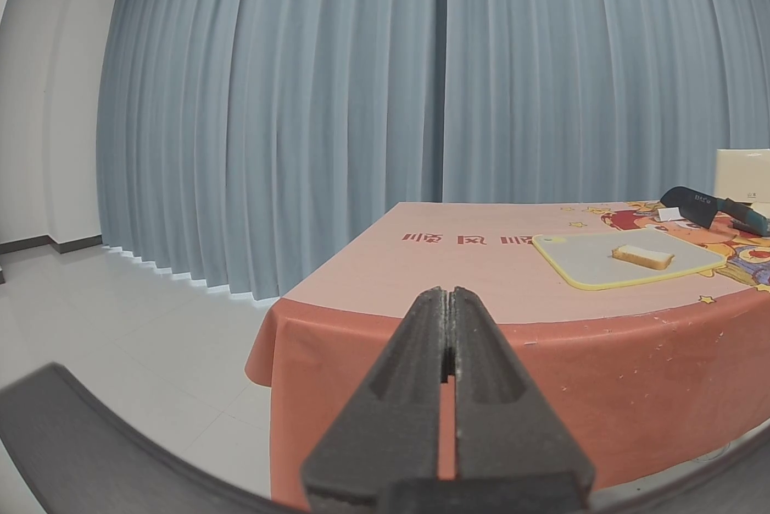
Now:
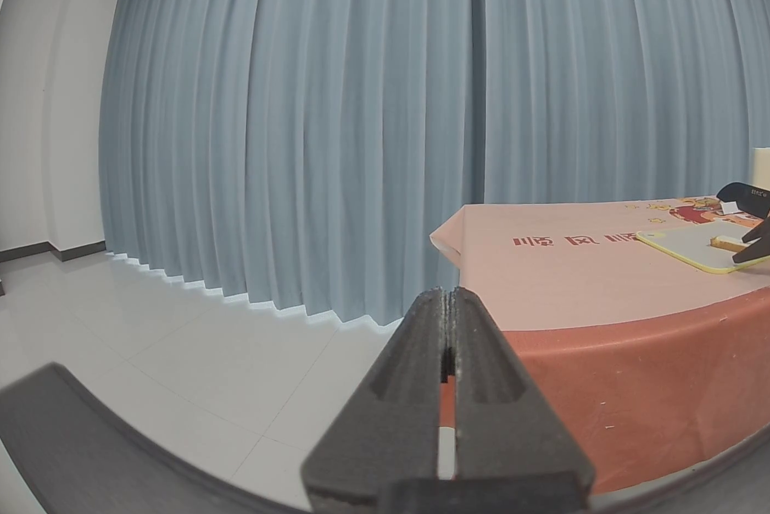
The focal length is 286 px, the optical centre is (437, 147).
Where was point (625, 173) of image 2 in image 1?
[591, 174]
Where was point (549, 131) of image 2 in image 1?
[511, 132]
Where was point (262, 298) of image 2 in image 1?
[241, 289]
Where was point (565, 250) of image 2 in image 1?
[445, 249]
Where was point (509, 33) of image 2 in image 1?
[472, 35]
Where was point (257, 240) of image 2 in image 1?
[236, 233]
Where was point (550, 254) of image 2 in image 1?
[425, 251]
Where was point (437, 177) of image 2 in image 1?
[399, 176]
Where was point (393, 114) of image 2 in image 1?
[359, 115]
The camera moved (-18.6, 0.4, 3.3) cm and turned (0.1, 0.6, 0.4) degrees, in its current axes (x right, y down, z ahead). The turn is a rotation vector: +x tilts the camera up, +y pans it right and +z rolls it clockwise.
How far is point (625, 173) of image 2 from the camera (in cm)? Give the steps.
Same point in image 1: (591, 174)
Lens distortion: too large to triangulate
Depth by eye ≈ 119.3 cm
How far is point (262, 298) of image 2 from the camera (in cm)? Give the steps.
Same point in image 1: (241, 289)
Lens distortion: too large to triangulate
Depth by eye ≈ 130.5 cm
